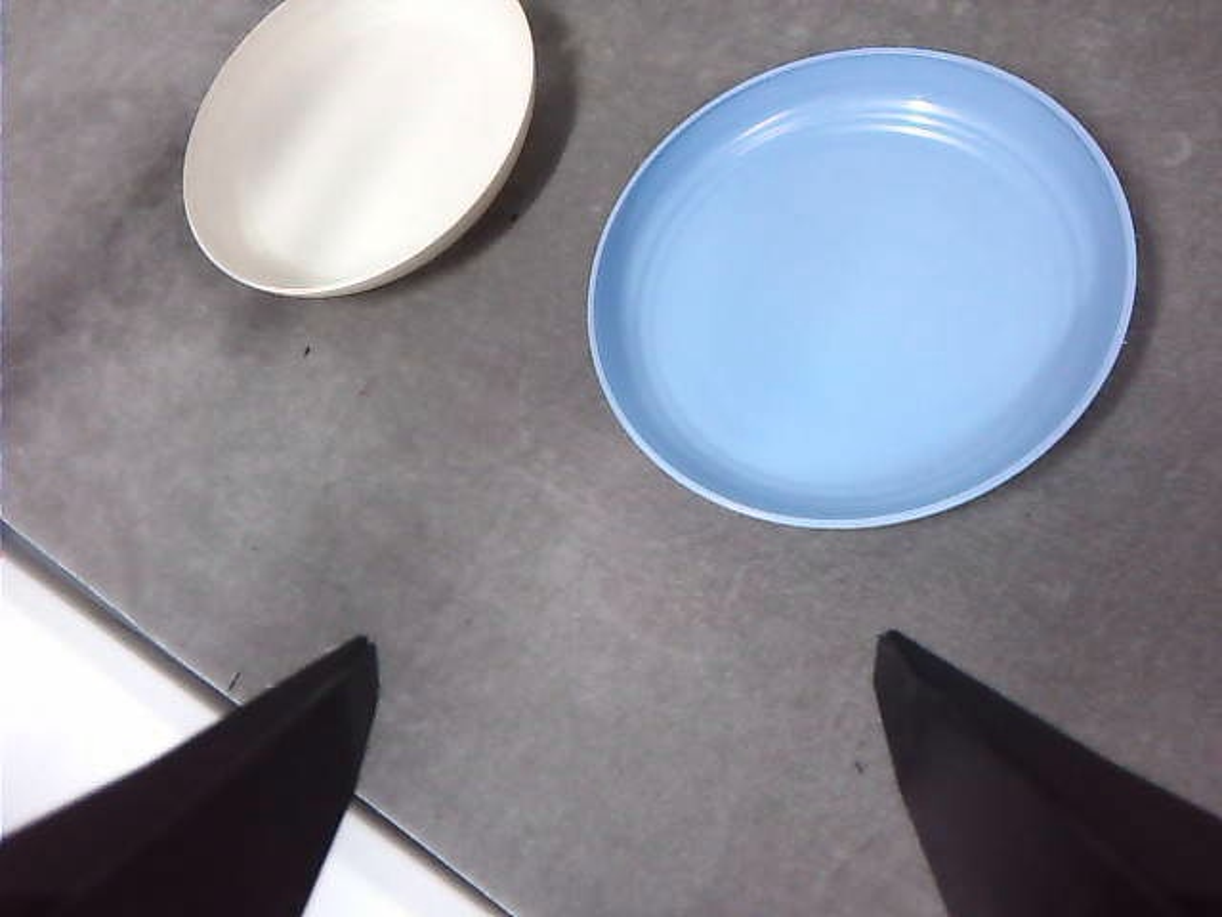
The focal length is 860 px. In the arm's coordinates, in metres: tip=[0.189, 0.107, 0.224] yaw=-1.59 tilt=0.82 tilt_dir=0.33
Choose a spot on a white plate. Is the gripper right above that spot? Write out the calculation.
White plate: pixel (361, 144)
Spot straight below the gripper: (828, 751)
Gap right in the picture ≈ -0.211 m
Gap up in the picture ≈ 0.303 m
Picture right, in the arm's axes = (cos(yaw), sin(yaw)) = (cos(-1.59), sin(-1.59)) = (-0.019, -1.000)
Picture up, in the arm's axes = (-sin(yaw), cos(yaw)) = (1.000, -0.019)
Move = gap right × picture right + gap up × picture up = -0.211 × (-0.019, -1.000) + 0.303 × (1.000, -0.019) = (0.307, 0.205) m
Target = tip + move = (0.189, 0.107) + (0.307, 0.205) = (0.496, 0.312) m
Length of the move = √(0.307² + 0.205²) = 0.369 m
Lined up (within 0.02 m)? 0.369 ≥ 0.02, so no
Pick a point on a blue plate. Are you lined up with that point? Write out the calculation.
Blue plate: pixel (865, 285)
Spot straight below the gripper: (828, 751)
Gap right in the picture ≈ 0.031 m
Gap up in the picture ≈ 0.176 m
Picture right, in the arm's axes = (cos(yaw), sin(yaw)) = (cos(-1.59), sin(-1.59)) = (-0.019, -1.000)
Picture up, in the arm's axes = (-sin(yaw), cos(yaw)) = (1.000, -0.019)
Move = gap right × picture right + gap up × picture up = 0.031 × (-0.019, -1.000) + 0.176 × (1.000, -0.019) = (0.175, -0.034) m
Target = tip + move = (0.189, 0.107) + (0.175, -0.034) = (0.364, 0.073) m
Length of the move = √(0.175² + (-0.034)²) = 0.178 m
Lined up (within 0.02 m)? 0.178 ≥ 0.02, so no
